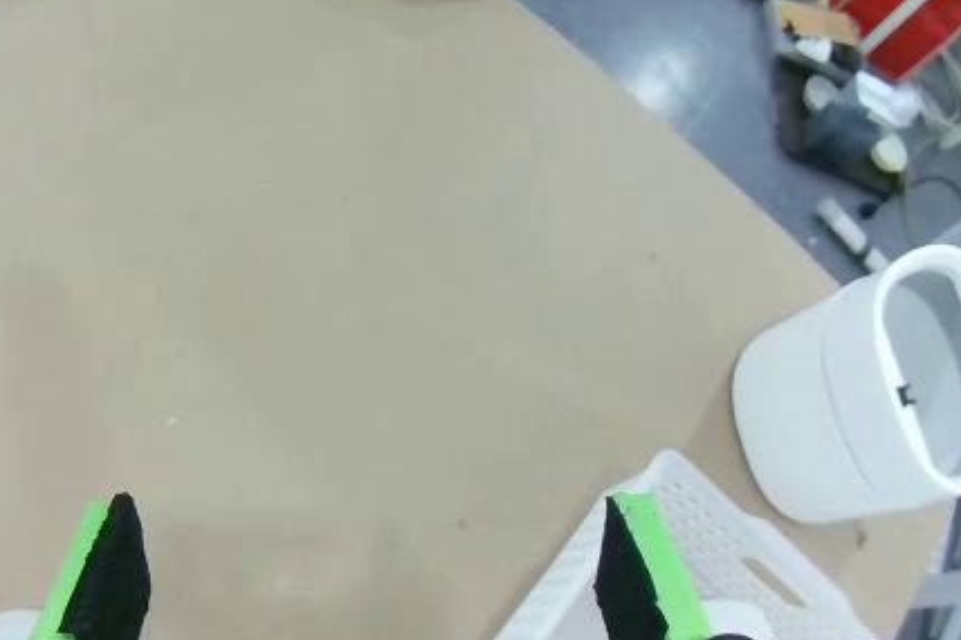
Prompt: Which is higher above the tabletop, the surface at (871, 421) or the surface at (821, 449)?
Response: The surface at (871, 421) is higher.

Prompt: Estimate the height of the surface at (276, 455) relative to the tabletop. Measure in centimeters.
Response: Its height is 0.0 centimeters.

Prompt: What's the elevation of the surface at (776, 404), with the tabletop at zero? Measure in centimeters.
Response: Its height is 4.9 centimeters.

